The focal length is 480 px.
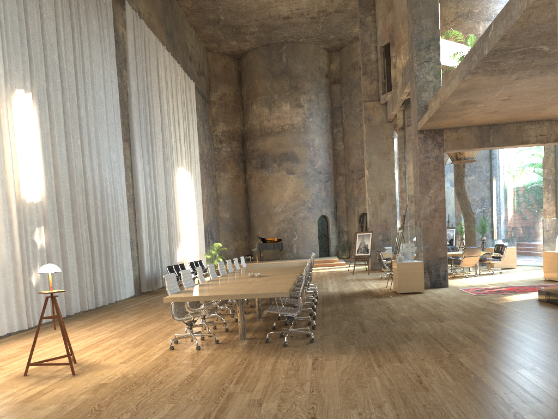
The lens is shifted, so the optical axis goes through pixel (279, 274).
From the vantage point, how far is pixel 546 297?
28.4ft

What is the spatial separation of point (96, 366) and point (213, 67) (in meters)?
23.2

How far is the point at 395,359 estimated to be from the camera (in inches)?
212

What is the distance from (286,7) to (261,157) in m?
7.31

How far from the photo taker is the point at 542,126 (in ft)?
37.2

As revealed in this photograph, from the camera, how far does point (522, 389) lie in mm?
4143

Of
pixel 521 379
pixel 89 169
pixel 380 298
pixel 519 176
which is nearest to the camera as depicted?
pixel 521 379

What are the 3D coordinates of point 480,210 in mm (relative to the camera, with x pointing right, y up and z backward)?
(7489, 2378, -17813)

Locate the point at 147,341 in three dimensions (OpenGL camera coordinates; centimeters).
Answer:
(-199, -101, -725)

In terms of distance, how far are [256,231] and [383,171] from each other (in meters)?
9.69

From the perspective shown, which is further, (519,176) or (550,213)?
(519,176)

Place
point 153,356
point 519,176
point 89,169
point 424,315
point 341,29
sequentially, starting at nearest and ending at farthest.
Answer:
1. point 153,356
2. point 424,315
3. point 89,169
4. point 341,29
5. point 519,176

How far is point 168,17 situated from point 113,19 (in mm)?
5990

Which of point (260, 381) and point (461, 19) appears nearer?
point (260, 381)

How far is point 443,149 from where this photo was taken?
1159 cm

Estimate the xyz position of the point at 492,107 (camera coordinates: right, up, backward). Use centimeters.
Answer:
(437, 341, -981)

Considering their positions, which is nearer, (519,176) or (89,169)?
(89,169)

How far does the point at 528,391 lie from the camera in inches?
160

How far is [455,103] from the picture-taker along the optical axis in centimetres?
930

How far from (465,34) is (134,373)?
13.7m

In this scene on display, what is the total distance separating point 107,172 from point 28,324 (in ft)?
16.3

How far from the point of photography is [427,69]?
11.5m

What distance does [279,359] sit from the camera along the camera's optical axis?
568 cm
